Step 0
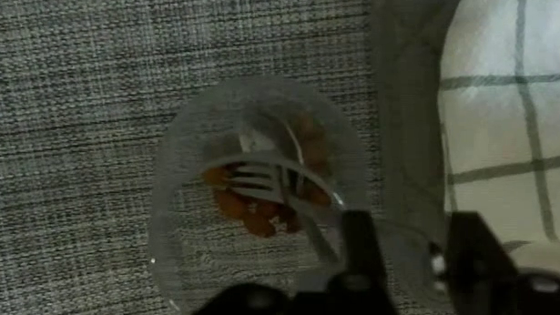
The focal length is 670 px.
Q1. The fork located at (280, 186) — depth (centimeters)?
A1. Around 29.5 cm.

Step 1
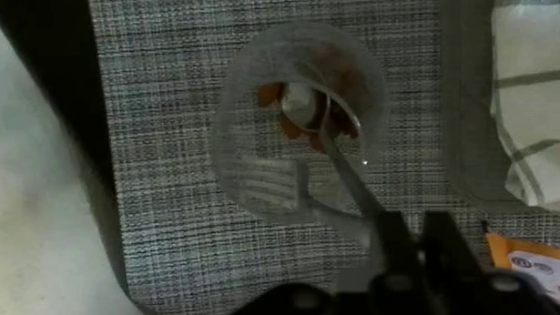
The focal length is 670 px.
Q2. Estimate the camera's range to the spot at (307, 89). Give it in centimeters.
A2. Around 38.8 cm.

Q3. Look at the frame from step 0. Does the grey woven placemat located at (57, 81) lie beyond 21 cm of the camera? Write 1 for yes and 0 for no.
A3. 1

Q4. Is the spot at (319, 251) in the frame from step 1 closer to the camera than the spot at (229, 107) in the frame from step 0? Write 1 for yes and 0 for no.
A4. 0

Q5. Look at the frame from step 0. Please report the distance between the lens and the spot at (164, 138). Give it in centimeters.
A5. Around 31.8 cm.

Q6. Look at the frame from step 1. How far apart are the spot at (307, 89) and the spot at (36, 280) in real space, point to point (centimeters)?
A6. Around 18.4 cm.

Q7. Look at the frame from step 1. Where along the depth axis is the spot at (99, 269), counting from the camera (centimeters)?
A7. Around 41.5 cm.

